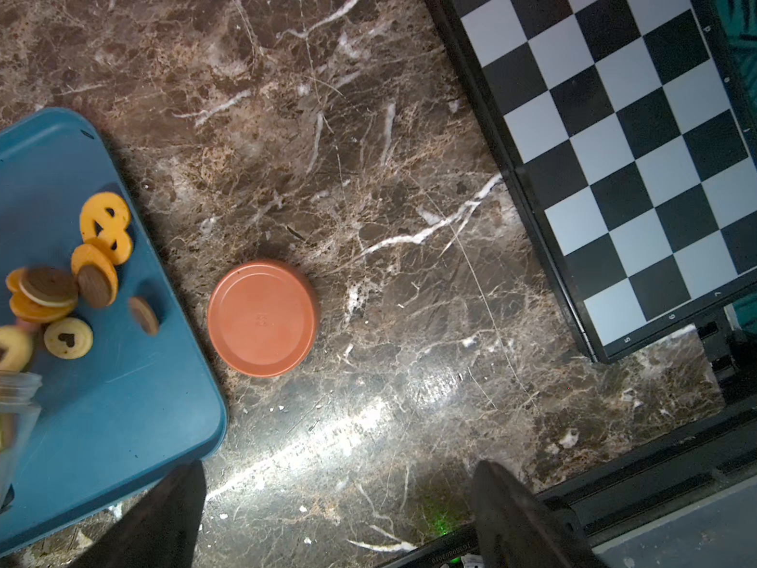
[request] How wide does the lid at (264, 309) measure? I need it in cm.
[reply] About 8.0 centimeters.
